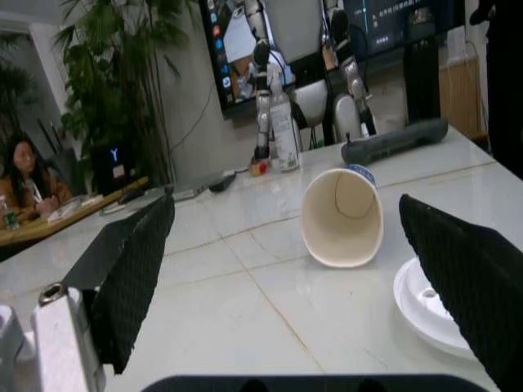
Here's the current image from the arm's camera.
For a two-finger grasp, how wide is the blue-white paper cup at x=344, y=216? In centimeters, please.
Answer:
~8.7 centimeters
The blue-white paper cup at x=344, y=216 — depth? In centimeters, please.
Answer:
~30.4 centimeters
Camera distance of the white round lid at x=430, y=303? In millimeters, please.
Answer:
~202 millimeters
